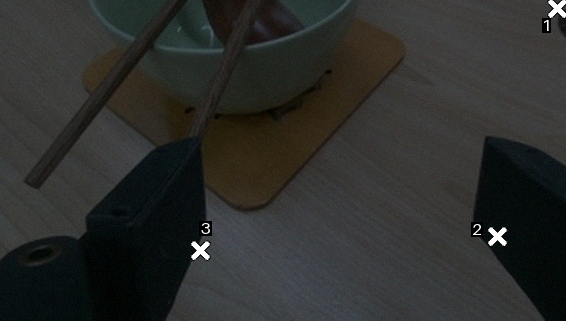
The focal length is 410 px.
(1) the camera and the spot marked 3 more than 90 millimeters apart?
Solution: Yep.
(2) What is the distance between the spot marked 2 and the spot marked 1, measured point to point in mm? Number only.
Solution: 236
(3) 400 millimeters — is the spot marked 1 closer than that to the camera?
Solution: Yep.
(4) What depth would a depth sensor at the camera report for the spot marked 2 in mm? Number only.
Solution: 90
